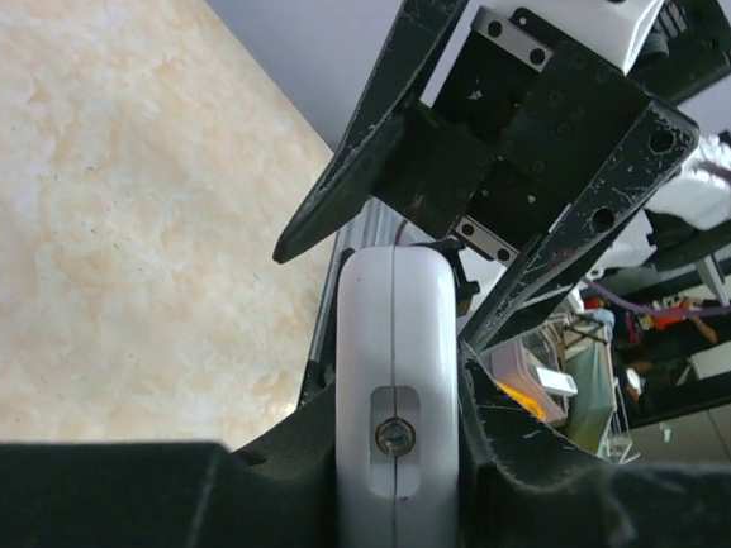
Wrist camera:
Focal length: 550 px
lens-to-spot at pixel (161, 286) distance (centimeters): 43.3
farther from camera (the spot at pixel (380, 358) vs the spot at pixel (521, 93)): spot at pixel (521, 93)
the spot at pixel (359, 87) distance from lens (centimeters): 74.9
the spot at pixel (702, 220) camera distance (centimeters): 47.0
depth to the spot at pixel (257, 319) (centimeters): 50.6
